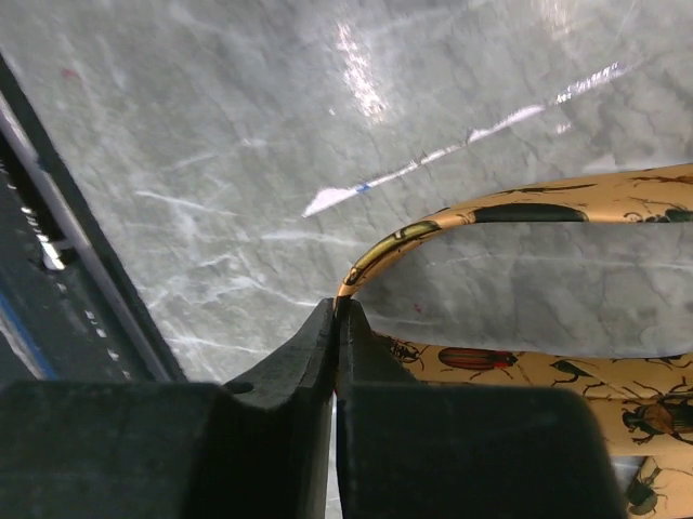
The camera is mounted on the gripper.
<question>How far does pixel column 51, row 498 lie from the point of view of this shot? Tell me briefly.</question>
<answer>0.029m, roughly.</answer>
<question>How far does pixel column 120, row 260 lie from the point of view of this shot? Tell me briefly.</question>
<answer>0.204m, roughly.</answer>
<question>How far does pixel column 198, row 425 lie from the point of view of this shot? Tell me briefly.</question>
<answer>0.032m, roughly.</answer>
